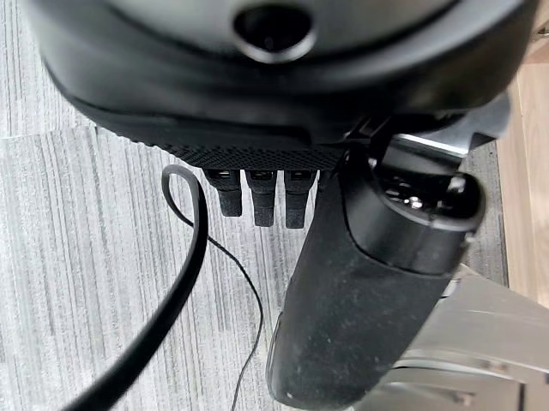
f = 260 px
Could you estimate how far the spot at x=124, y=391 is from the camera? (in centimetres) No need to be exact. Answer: 8 centimetres
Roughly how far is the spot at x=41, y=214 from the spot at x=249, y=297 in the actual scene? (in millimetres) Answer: 470 millimetres
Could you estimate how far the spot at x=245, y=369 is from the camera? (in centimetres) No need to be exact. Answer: 55 centimetres
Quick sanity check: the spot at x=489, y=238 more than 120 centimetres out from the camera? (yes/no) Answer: no
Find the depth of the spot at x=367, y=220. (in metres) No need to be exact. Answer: 0.07 metres
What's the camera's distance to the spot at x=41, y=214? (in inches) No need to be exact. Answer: 21 inches
